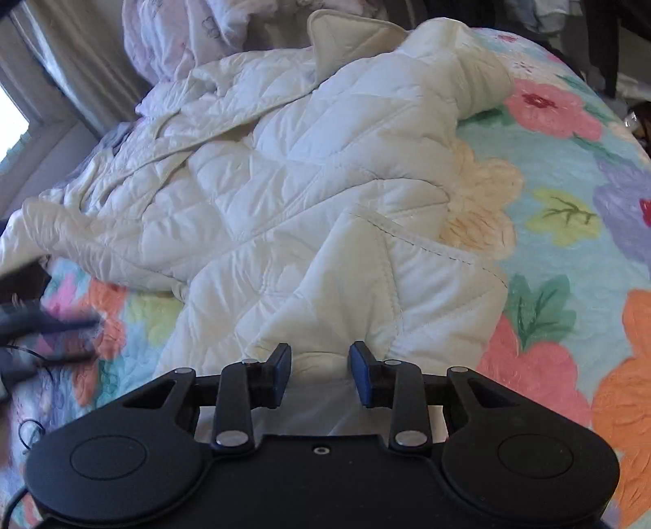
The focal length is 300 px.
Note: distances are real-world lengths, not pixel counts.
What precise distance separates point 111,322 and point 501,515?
0.346 meters

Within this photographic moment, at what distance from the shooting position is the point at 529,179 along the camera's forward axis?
19.3 centimetres

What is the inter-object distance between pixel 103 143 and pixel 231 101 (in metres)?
0.681

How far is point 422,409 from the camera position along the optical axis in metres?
0.067

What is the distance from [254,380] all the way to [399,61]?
27.4cm

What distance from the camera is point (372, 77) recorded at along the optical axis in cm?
22.7

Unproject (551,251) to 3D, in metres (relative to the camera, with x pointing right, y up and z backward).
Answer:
(0.158, 0.024, -0.162)

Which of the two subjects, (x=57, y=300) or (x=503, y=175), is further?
(x=57, y=300)

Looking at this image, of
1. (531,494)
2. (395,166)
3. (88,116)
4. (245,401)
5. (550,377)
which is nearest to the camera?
(531,494)

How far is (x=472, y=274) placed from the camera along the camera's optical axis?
0.130 meters

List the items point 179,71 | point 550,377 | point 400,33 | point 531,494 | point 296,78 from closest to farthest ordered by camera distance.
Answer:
1. point 531,494
2. point 550,377
3. point 400,33
4. point 296,78
5. point 179,71

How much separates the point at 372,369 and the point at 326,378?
3.6cm

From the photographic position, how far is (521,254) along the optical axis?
169 mm

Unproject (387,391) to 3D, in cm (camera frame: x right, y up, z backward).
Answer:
(2.2, -3.4, -9.3)

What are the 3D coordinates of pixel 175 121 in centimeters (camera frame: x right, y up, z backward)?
(-24.6, 28.6, -43.1)

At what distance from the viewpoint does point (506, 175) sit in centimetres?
20.3

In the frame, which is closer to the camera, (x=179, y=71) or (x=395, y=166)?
(x=395, y=166)

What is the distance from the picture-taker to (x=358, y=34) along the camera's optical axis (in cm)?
23.7

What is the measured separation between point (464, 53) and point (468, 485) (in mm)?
294

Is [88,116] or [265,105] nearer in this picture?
[265,105]

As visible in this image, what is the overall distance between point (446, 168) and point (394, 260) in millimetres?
99

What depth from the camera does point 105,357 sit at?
0.243 metres

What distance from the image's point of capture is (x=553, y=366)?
0.430ft
